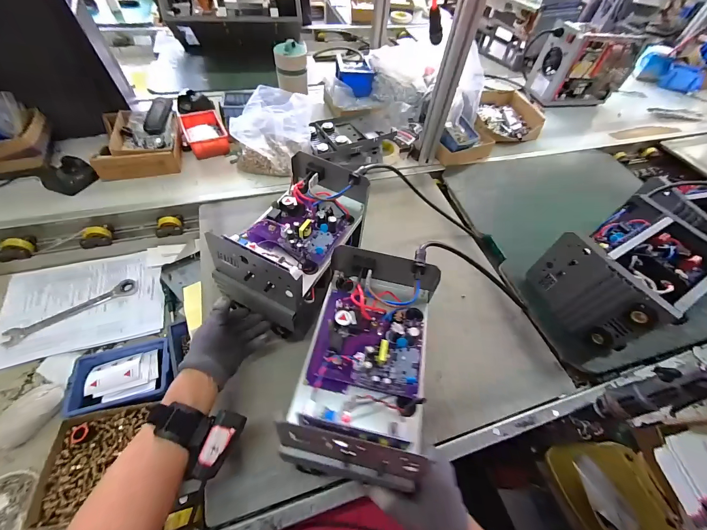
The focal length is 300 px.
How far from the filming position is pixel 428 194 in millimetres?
779

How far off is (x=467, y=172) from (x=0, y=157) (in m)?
1.097

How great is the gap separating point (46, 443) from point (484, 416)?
2.244ft

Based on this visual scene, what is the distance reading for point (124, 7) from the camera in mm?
1280

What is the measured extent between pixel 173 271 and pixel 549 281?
2.497 ft

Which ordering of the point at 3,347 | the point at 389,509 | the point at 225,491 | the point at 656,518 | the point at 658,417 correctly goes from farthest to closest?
the point at 3,347 > the point at 658,417 > the point at 656,518 > the point at 225,491 > the point at 389,509

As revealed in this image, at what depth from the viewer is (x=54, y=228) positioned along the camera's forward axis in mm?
639

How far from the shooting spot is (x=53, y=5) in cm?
60.3

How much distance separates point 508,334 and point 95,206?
2.984 feet

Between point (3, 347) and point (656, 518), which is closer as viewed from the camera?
point (656, 518)

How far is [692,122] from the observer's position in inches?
47.89

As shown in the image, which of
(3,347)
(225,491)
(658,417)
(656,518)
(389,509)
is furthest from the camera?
(3,347)

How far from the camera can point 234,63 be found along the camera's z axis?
1.079 meters

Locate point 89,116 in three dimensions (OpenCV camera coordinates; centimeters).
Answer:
(-69.1, -39.0, 77.9)

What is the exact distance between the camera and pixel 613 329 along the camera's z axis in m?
0.503

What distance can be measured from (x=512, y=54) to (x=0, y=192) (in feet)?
6.235

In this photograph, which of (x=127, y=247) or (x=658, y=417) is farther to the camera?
(x=127, y=247)

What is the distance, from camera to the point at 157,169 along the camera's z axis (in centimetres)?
69.7

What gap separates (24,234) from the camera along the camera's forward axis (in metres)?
0.619

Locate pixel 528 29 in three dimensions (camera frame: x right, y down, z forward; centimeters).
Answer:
(72.5, -97.5, 123.0)

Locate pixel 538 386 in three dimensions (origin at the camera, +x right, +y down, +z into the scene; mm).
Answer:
(313, 206, 503)

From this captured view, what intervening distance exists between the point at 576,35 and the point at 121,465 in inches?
57.43

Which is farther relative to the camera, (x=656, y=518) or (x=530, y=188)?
(x=530, y=188)
